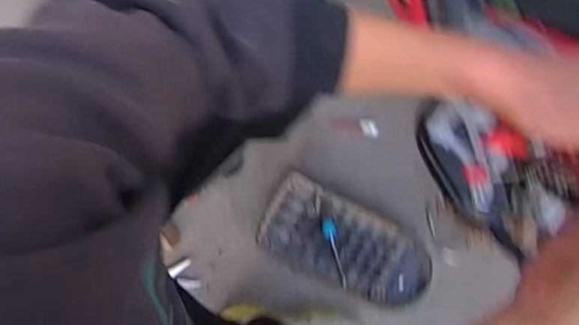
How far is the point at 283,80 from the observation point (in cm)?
36.8

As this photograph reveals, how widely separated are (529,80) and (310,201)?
595mm

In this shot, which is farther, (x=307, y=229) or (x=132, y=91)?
(x=307, y=229)

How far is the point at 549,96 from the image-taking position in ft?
1.23

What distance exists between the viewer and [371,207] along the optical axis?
1.02 metres

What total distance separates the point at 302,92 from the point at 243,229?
0.48m

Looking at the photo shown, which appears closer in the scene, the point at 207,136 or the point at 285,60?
the point at 285,60

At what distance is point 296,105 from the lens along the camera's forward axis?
1.829 feet

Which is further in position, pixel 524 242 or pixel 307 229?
pixel 307 229

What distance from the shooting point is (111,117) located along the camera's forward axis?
0.752ft

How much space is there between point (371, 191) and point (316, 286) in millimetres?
211

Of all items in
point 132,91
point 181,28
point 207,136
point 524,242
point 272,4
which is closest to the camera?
point 132,91

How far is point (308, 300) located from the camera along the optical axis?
3.169 ft

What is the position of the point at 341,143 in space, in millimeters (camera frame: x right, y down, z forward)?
(101, -37, 1012)

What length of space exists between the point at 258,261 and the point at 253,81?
66.1cm

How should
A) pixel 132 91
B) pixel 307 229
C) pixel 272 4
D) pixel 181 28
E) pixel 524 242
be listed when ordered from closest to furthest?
pixel 132 91 → pixel 181 28 → pixel 272 4 → pixel 524 242 → pixel 307 229

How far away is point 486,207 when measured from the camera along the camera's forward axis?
0.71m

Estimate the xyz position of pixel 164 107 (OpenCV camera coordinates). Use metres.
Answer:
(-0.063, -0.028, 0.254)

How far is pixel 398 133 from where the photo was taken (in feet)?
3.17

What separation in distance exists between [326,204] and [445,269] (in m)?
0.27

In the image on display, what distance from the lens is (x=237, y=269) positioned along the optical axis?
0.98 m

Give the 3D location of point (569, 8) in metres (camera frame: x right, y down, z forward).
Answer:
(0.281, -0.155, 0.532)

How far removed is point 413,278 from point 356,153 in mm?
254
